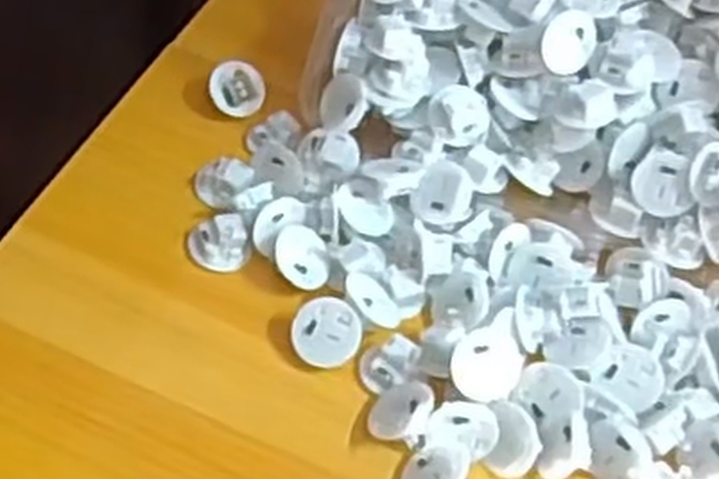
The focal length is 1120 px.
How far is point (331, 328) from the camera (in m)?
0.544
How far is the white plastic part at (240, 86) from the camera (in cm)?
65.7
